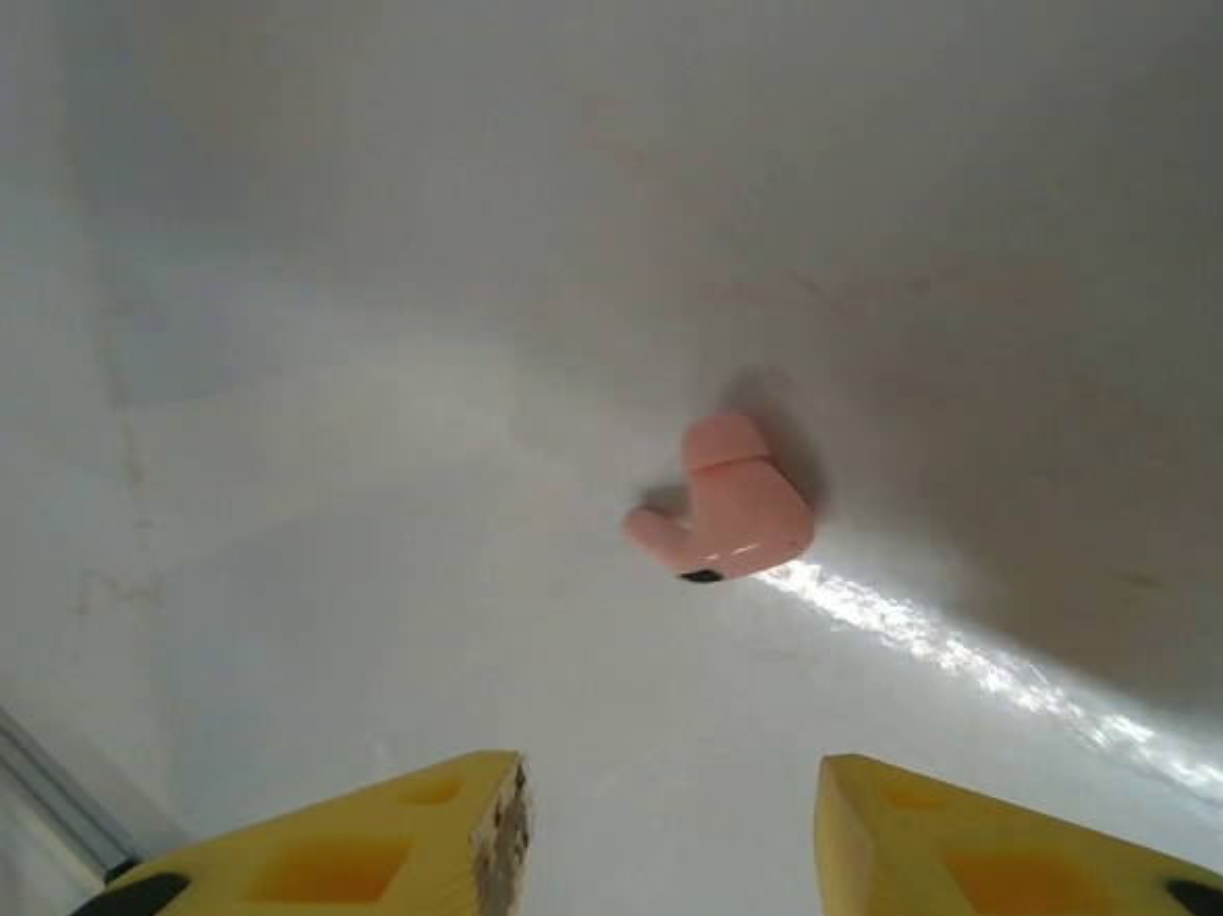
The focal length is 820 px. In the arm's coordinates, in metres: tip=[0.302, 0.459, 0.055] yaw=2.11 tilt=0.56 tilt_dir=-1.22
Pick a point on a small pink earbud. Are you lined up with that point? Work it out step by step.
Small pink earbud: pixel (750, 518)
Spot straight below the gripper: (799, 647)
Error right in the picture ≈ -0.004 m
Error up in the picture ≈ 0.023 m
Picture right, in the arm's axes = (cos(yaw), sin(yaw)) = (cos(2.11), sin(2.11)) = (-0.513, 0.858)
Picture up, in the arm's axes = (-sin(yaw), cos(yaw)) = (-0.858, -0.513)
Move = error right · picture right + error up · picture up = -0.004 · (-0.513, 0.858) + 0.023 · (-0.858, -0.513) = (-0.018, -0.015) m
Goal = tip + move = (0.302, 0.459) + (-0.018, -0.015) = (0.284, 0.444) m
Length of the move = √((-0.018)² + (-0.015)²) = 0.023 m
Lined up (within 0.02 m)? 0.023 ≥ 0.02, so no
